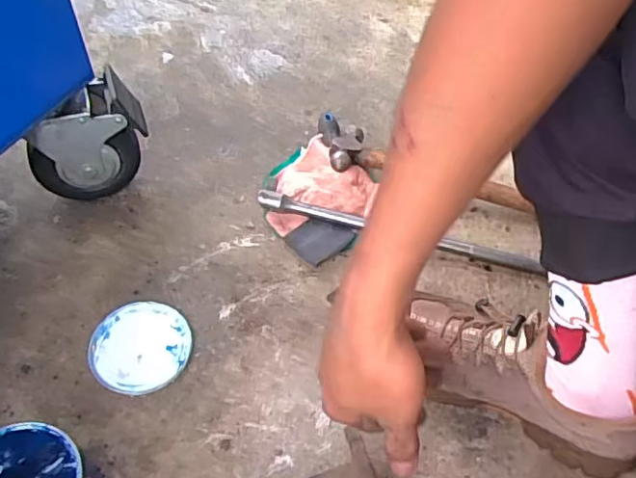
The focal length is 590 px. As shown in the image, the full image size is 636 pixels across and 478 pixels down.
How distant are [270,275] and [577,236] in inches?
13.75

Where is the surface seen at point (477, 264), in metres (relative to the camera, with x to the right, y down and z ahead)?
(0.189, 0.030, 0.696)

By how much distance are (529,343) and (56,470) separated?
425 millimetres

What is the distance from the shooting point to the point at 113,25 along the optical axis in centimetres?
95.5

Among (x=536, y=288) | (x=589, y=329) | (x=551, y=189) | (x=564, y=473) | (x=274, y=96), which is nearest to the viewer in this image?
(x=551, y=189)

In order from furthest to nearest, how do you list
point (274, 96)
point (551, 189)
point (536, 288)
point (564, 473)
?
point (274, 96)
point (536, 288)
point (564, 473)
point (551, 189)

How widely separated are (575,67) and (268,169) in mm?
537

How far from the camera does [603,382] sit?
0.476 metres

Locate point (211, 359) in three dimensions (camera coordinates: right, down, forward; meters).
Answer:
(-0.110, 0.125, 0.609)

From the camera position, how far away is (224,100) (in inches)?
33.89

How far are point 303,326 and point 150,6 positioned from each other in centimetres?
66.4

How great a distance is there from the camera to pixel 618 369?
0.471m

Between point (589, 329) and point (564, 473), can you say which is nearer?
point (589, 329)

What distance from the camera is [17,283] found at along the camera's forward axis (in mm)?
657

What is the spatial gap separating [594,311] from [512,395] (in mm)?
115

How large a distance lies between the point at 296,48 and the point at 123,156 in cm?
37.8

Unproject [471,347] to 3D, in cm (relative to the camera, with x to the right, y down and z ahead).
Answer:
(14.3, 10.1, 54.8)

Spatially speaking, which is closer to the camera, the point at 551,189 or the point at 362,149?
the point at 551,189

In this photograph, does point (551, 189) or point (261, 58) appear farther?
point (261, 58)

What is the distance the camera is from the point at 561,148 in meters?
0.400

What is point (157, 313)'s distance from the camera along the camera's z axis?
63.7cm

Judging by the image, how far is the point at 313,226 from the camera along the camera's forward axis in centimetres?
70.9

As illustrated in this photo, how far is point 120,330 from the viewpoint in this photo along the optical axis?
622 mm
